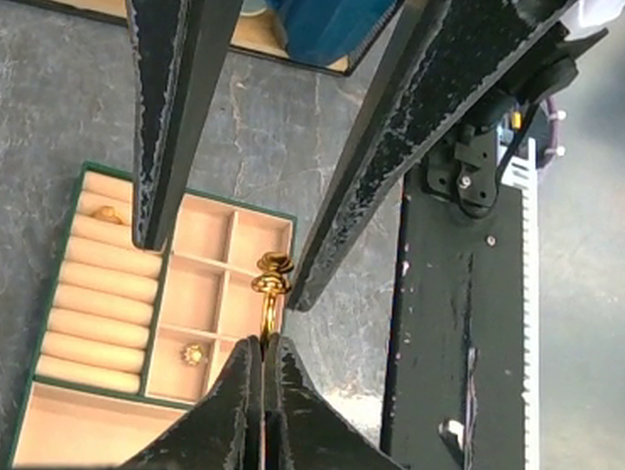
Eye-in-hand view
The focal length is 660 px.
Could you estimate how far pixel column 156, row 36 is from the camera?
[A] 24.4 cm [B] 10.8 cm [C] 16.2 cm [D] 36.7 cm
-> [B] 10.8 cm
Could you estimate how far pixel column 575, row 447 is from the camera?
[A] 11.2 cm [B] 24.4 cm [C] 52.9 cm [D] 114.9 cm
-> [C] 52.9 cm
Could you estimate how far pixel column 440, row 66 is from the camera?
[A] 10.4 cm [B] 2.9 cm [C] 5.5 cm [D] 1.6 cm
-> [A] 10.4 cm
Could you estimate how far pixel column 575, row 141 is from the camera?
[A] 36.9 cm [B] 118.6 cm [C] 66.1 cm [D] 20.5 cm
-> [C] 66.1 cm
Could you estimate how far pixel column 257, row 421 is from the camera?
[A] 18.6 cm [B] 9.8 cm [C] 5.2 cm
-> [B] 9.8 cm
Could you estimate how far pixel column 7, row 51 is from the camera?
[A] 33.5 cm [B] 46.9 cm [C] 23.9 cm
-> [B] 46.9 cm
